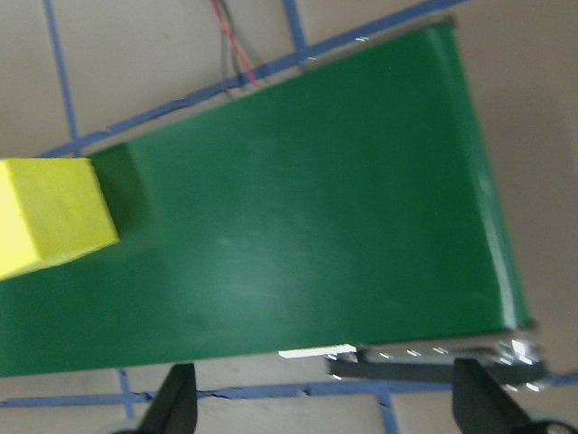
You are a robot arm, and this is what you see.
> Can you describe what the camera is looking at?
A large green board lies on a pale surface crossed by blue lines, with a bright yellow block at its left side. A thin red wire and a dark one come in at the top, and a metallic rod-like object lies by the board's lower edge. Dark gripper fingers show at the bottom of the view.
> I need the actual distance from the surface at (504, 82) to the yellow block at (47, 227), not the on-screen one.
0.298 m
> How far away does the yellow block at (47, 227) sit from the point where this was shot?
0.261 m
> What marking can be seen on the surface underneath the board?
It is marked with blue lines that cross to form a grid.
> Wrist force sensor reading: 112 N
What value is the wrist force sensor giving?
It reads 112 N.
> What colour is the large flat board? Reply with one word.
Green
